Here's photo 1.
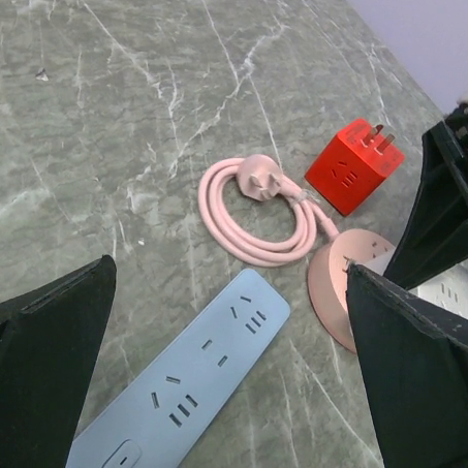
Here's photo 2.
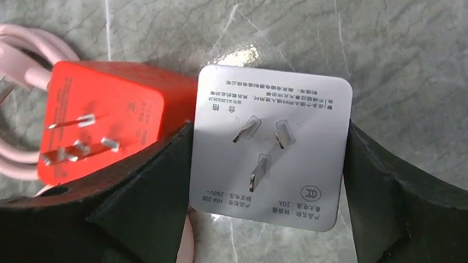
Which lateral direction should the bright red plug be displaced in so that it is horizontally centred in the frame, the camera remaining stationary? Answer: right
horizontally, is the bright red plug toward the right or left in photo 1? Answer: right
